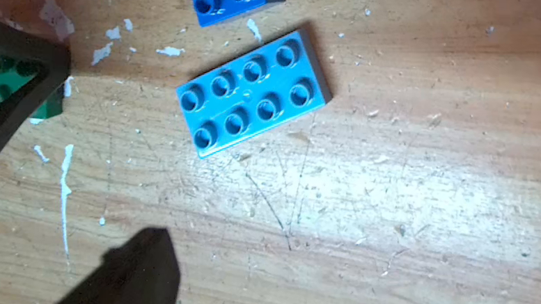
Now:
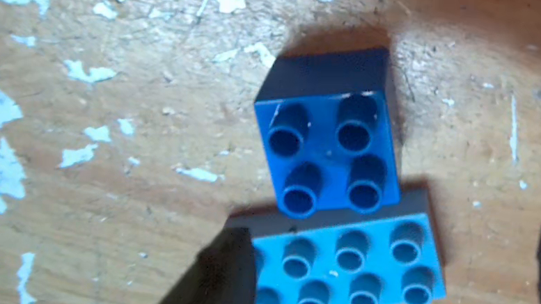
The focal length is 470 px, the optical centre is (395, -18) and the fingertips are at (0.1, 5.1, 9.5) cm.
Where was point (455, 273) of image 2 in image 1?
[341, 102]
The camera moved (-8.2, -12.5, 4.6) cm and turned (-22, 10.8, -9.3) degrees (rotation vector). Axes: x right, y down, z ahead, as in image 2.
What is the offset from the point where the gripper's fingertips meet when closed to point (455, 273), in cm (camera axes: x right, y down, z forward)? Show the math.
In image 1: (341, 102)
Lens distortion: small
Without the rotation = (341, 102) rotated by (22, -10.8, 9.3) degrees = (245, -98)
Shift in y = -98 − 273 = -371 px
Pixels from centre = -98 − (-18) = -80 px
Depth = (focal length × move down − pixels from centre × move ahead) ÷ shift = (470 × (-12.5) − (-80) × 4.6) ÷ (-371) = (-5875 − (-368)) ÷ (-371) = -5507 ÷ (-371) = 14.8 cm
Right of the camera ≈ 1.9 cm
Down from the camera ≈ 8.5 cm
From the fingertips = (right, down, depth) − fingertips = (1.9, 8.5, 14.8) − (0.1, 5.1, 9.5) = (1.8, 3.4, 5.3) cm
Between the fingers? no
